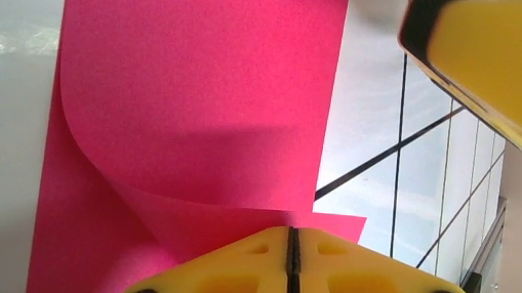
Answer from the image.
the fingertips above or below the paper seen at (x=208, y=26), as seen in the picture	Below
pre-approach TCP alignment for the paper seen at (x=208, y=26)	Left: 0.9 in, up: 1.7 in
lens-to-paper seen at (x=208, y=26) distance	4.0 in
